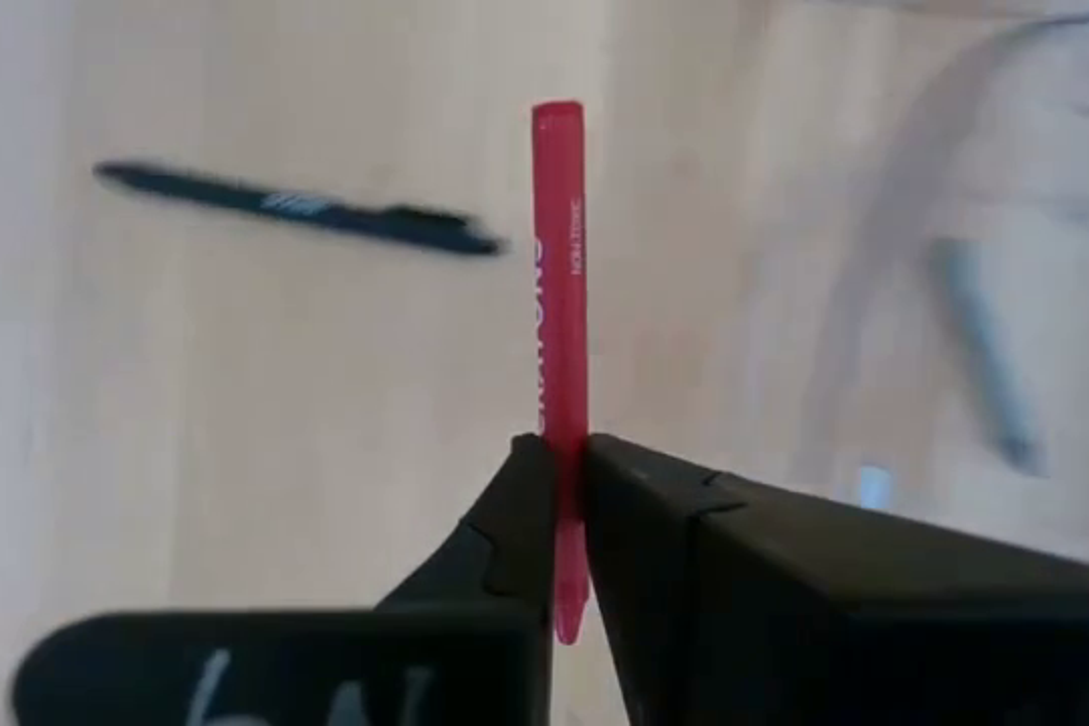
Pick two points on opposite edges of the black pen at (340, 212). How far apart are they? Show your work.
Actual span ≈ 14.4 cm
Edges: (95, 168), (498, 241)
Span in pixels = √((498 - 95)² + (241 - 168)²) = 410 px
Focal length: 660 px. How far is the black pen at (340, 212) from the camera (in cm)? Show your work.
Distance = focal length × actual span / span in pixels = 660 × 14.4 / 410 = 23.2 cm
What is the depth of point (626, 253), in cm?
23.0
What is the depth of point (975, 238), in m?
0.227
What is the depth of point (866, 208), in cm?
22.7
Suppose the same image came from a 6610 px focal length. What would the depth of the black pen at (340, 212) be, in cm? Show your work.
Distance = focal length × actual span / span in pixels = 6610 × 14.4 / 410 = 232.2 cm
